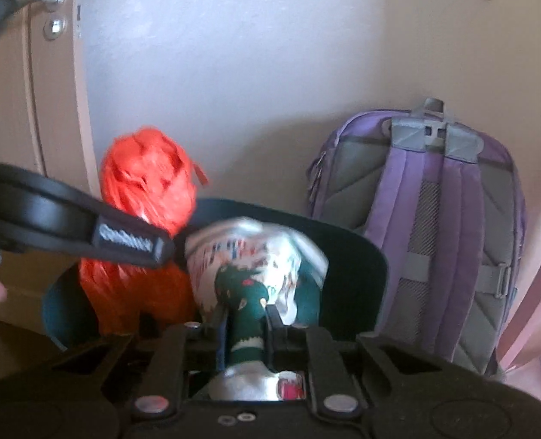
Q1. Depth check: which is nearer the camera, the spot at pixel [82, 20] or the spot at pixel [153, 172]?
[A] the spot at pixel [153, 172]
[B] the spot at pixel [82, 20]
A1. [A]

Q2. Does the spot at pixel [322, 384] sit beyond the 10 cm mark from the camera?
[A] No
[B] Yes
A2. [A]

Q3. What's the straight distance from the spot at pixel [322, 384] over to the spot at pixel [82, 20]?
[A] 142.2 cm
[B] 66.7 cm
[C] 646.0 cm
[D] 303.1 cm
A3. [B]

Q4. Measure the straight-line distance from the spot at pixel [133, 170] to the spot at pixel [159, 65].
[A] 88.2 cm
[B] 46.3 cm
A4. [B]

